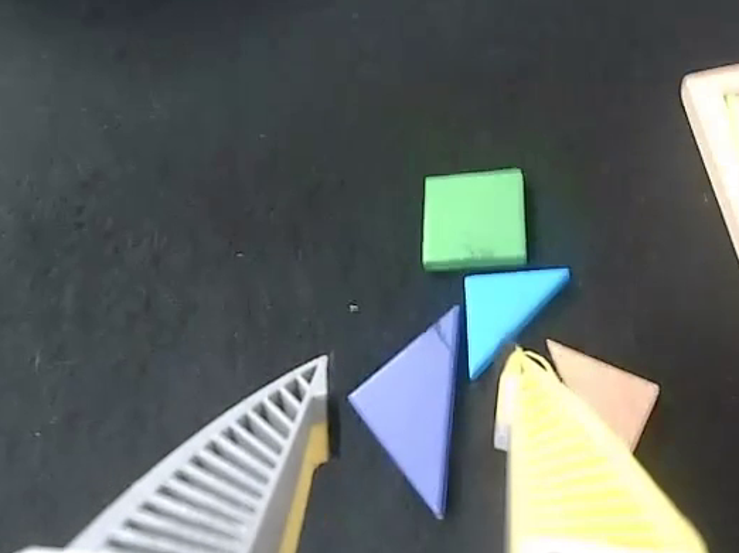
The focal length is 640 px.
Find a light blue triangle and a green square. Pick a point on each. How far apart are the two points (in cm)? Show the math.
Light blue triangle: pixel (501, 300), depth ≈ 20.7 cm
Green square: pixel (473, 229), depth ≈ 22.0 cm
Difference in the image plane ≈ 2.4 cm
Depth difference = 22.0 − 20.7 = 1.3 cm
Distance = √(difference in the image plane² + depth difference²) = √(2.4² + 1.3²) = 2.7 cm
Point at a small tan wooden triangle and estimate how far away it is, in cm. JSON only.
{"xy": [617, 395], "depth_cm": 19.0}
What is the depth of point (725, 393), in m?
0.19
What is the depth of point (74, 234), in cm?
27.9
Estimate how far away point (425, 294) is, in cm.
22.5
